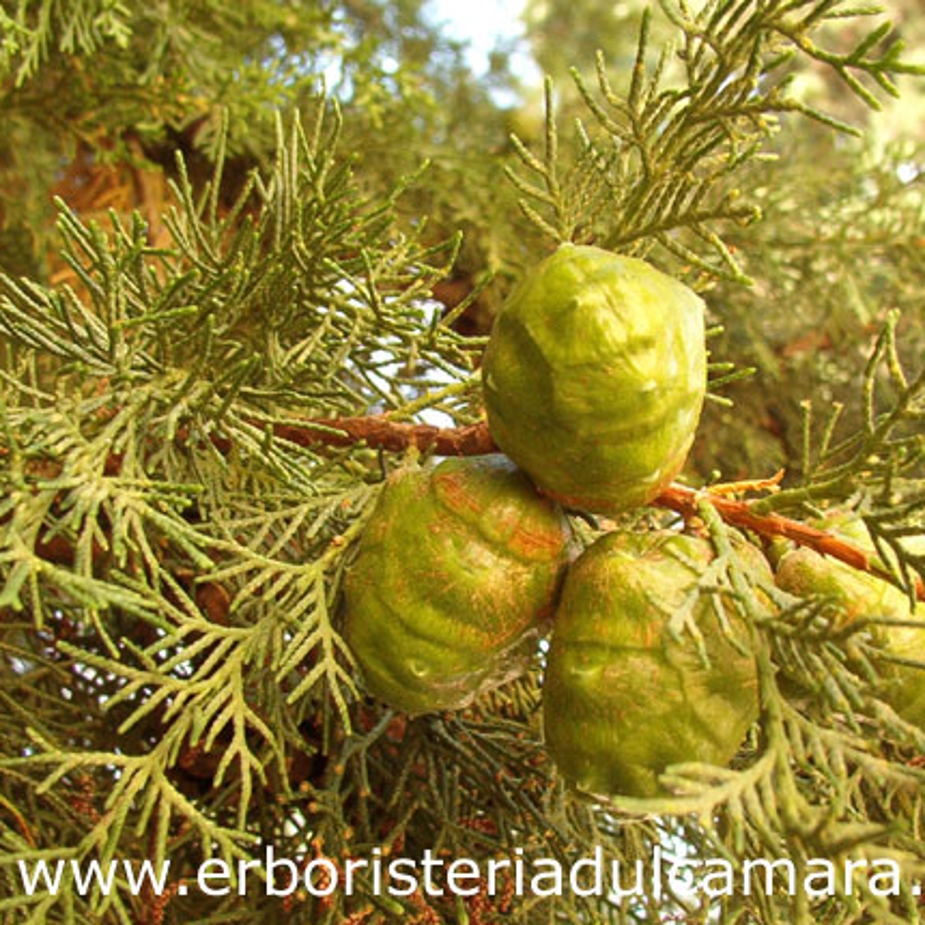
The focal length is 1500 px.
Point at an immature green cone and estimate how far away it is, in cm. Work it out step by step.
Location: (596, 377)
Edge pixels: (592, 248), (599, 510)
Span in pixels = √((599 − 592)² + (510 − 248)²) = 262 px
Physical span ≈ 3.1 cm
Depth = focal length × physical span ÷ span in pixels = 1500 × 3.1 ÷ 262 = 17.7 cm
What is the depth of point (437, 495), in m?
0.184
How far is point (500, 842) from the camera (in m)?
0.223
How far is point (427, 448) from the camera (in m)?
0.207
